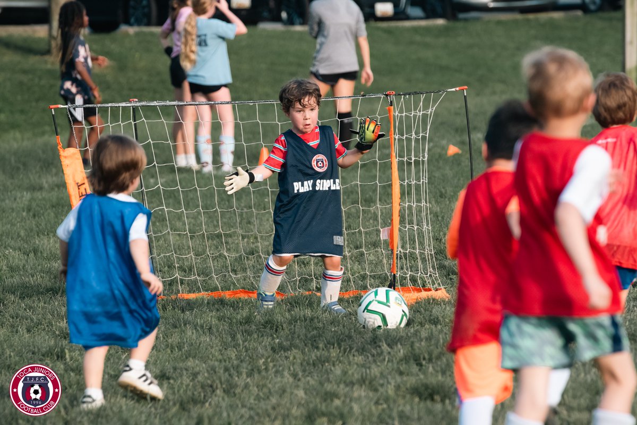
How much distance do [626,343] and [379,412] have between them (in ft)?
6.10

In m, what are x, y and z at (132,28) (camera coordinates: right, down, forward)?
(-4.56, -4.51, 39.56)

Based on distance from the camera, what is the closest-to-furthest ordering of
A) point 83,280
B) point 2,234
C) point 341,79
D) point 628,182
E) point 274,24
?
1. point 83,280
2. point 628,182
3. point 2,234
4. point 341,79
5. point 274,24

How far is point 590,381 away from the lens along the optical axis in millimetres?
7355

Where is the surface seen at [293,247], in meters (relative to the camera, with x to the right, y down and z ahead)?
(-0.15, 0.22, 9.87)

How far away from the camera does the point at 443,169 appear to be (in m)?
18.4

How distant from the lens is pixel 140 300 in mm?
7102

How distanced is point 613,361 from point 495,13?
1840 inches

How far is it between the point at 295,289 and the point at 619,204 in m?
3.76

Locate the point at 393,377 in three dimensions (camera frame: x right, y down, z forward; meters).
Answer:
(0.36, 0.79, 7.69)

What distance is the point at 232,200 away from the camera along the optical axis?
648 inches

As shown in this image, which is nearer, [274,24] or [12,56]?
[12,56]

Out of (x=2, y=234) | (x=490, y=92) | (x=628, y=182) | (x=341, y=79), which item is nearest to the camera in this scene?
(x=628, y=182)

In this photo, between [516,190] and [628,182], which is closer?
[516,190]

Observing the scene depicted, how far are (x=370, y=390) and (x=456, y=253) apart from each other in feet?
5.07

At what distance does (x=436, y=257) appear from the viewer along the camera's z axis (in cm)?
1230

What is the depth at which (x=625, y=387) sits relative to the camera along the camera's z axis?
5289 millimetres

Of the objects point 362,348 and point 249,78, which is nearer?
point 362,348

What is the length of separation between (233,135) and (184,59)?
132 centimetres

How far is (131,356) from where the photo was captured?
717 centimetres

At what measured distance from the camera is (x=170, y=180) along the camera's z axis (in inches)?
720

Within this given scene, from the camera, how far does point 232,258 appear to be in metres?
12.8

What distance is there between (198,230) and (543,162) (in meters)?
9.61
